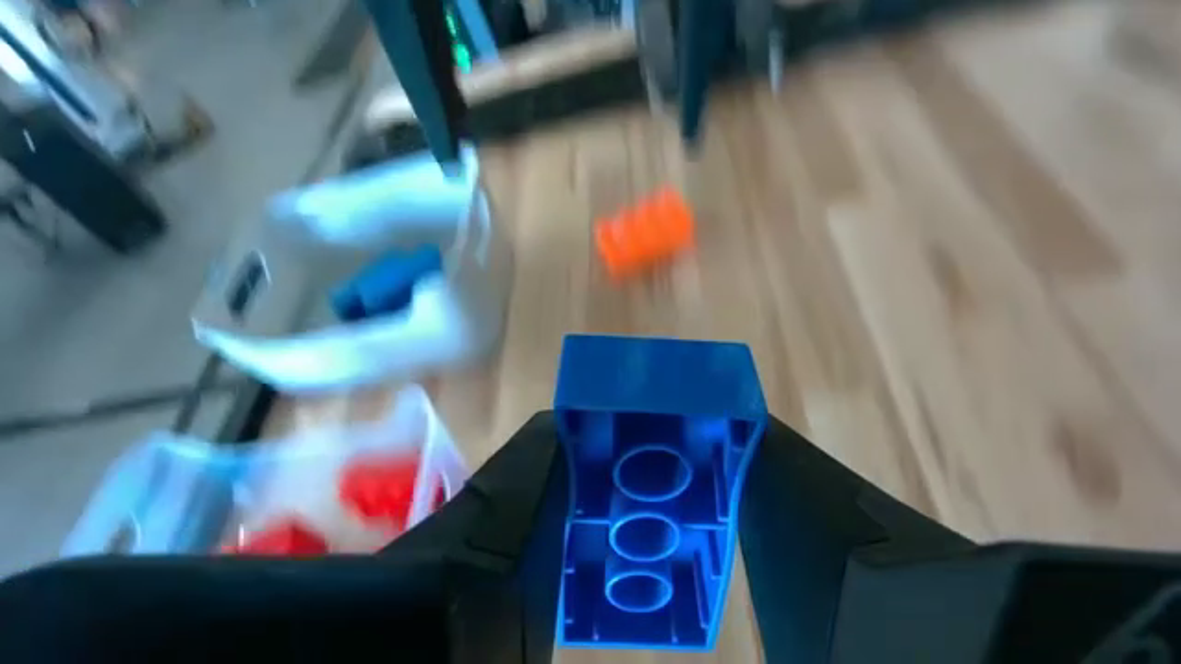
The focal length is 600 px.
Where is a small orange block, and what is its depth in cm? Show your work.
Position in the image: (646, 233)
Edges: (601, 256), (690, 211)
Size in the image = √((690 - 601)² + (256 - 211)²) = 100 px
Physical size ≈ 6.7 cm
Distance = focal length · physical size / size in the image = 600 · 6.7 / 100 = 40.2 cm
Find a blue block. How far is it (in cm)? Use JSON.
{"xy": [657, 397], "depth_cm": 9.3}
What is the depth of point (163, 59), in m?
4.13
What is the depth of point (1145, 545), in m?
0.23
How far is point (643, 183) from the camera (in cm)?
46.6
